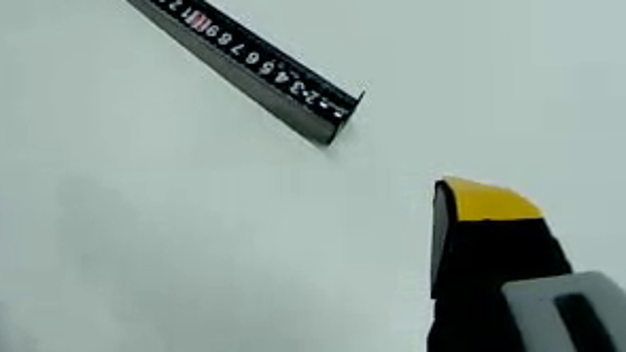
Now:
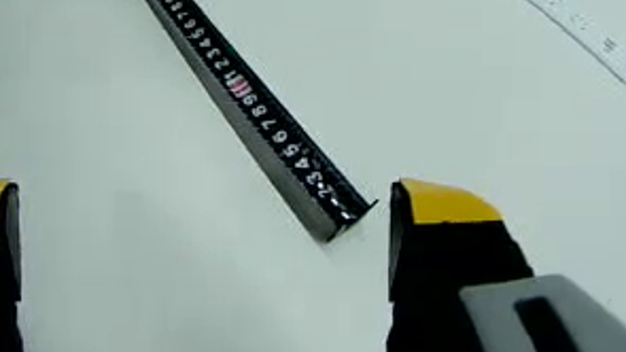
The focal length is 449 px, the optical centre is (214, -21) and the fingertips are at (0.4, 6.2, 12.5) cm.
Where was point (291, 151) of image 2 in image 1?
[268, 68]
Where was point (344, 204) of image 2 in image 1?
[335, 104]
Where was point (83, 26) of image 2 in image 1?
[22, 2]
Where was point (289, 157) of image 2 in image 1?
[268, 75]
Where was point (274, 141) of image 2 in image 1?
[249, 63]
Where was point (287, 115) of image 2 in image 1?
[254, 37]
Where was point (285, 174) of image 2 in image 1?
[268, 91]
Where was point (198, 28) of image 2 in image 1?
out of view
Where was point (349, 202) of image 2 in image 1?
[337, 101]
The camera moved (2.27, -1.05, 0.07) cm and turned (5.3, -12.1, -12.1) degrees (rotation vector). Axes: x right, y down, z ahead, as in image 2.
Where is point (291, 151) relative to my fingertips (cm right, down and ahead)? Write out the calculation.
In image 1: (268, 68)
Lens distortion: too large to triangulate
Depth ≈ 22.0 cm
Right of the camera ≈ 4.0 cm
Down from the camera ≈ 9.0 cm
Offset = (right, down, depth) - fingertips = (4.0, 9.0, 22.0) - (0.4, 6.2, 12.5) = (3.6, 2.8, 9.5) cm
Between the fingers? no
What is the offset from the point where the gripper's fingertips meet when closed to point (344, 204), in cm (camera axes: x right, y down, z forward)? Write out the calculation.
In image 1: (335, 104)
Lens distortion: too large to triangulate
Depth ≈ 19.1 cm
Right of the camera ≈ 6.3 cm
Down from the camera ≈ 10.9 cm
Offset = (right, down, depth) - fingertips = (6.3, 10.9, 19.1) - (0.4, 6.2, 12.5) = (5.9, 4.7, 6.6) cm
Between the fingers? no
